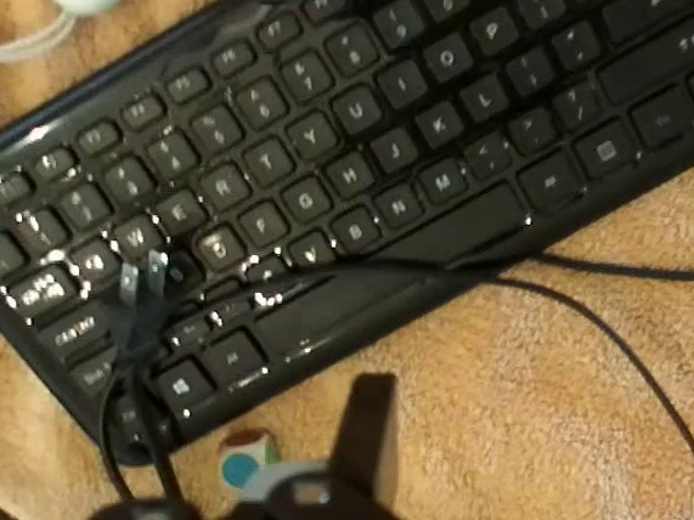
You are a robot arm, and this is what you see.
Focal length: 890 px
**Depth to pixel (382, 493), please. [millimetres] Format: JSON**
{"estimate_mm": 131}

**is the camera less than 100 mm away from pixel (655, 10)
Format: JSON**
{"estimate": false}

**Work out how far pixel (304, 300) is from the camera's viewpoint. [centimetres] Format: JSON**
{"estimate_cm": 34.6}

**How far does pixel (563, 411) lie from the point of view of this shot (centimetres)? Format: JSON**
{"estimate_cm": 36.2}

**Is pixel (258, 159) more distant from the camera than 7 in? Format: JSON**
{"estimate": true}

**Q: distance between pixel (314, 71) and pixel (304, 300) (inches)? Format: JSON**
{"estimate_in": 3.4}

